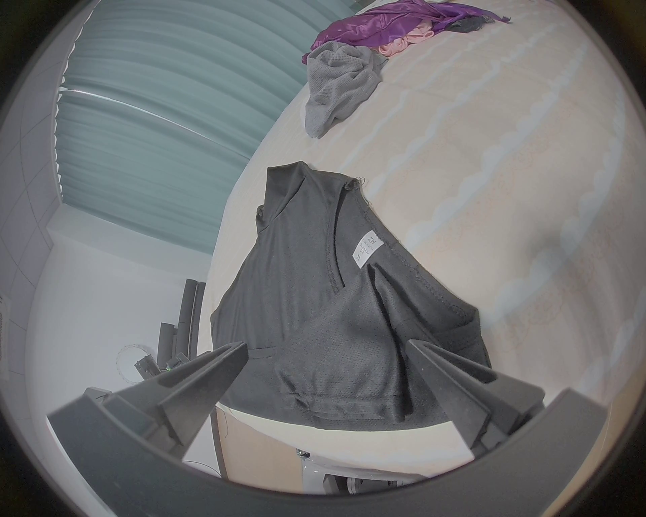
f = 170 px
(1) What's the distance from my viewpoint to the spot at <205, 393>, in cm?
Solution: 5.1 cm.
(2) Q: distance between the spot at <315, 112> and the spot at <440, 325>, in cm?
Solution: 38.0 cm.
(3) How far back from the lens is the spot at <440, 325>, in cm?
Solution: 9.3 cm.
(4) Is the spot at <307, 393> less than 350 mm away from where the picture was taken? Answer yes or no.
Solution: Yes.
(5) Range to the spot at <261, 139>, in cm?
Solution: 127.0 cm.
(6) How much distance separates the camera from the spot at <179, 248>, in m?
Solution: 2.031 m.
